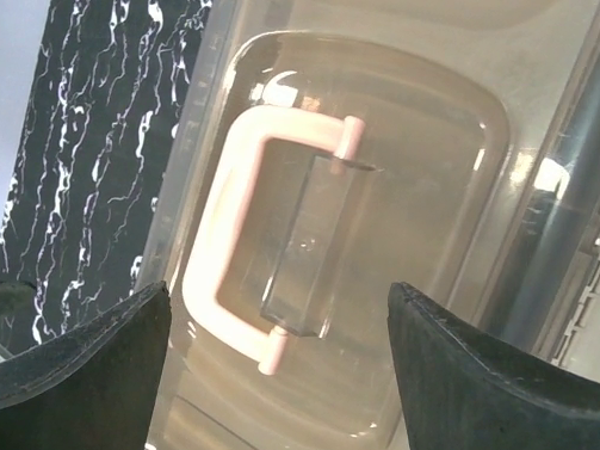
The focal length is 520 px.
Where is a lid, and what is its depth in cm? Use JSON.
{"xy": [403, 61], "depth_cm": 20.5}
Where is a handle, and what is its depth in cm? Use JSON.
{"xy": [266, 123], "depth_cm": 23.2}
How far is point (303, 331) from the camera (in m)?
0.230
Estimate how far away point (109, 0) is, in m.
0.582
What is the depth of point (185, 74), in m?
0.531
